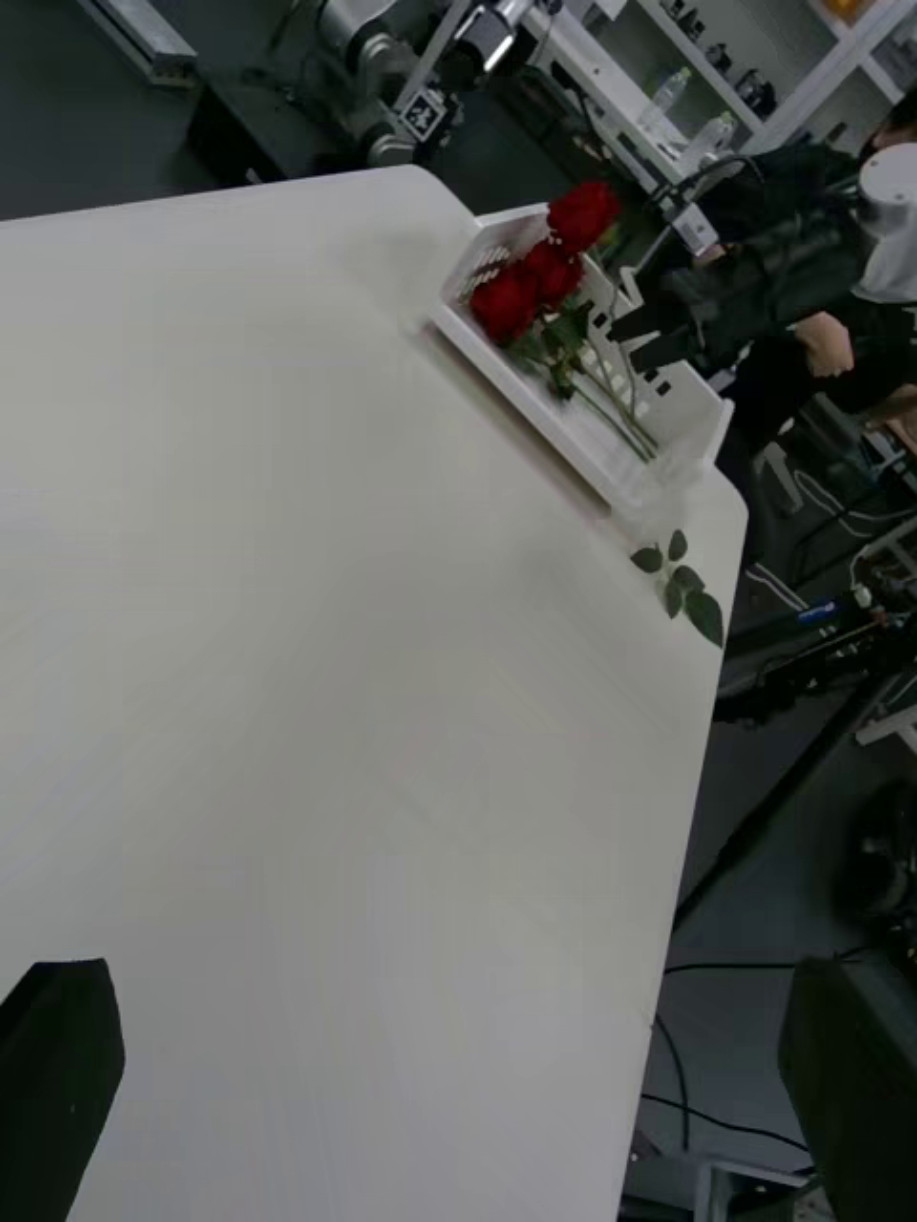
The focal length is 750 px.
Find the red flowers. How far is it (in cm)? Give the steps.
Position in the image: (541, 270)
Edge pixels: (531, 247), (576, 287)
Apparent span = √((576 - 531)² + (287 - 247)²) = 60 px
Physical span ≈ 7.0 cm
Distance = focal length × physical span / apparent span = 750 × 7.0 / 60 = 87.5 cm
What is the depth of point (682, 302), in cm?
65.8
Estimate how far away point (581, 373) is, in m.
1.003
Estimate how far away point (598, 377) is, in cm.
102.8
